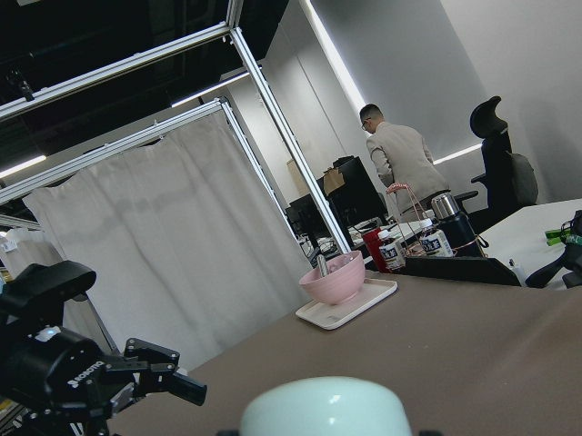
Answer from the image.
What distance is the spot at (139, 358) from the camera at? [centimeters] Somewhere near 42.6 centimeters.
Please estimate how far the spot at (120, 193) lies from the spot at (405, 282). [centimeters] I get 133.6 centimeters.
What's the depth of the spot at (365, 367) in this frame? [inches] Approximately 28.6 inches.
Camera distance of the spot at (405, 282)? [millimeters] The depth is 1058 millimeters.
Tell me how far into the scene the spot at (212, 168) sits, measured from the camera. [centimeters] Around 194.5 centimeters.
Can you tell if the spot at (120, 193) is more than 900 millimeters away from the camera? yes
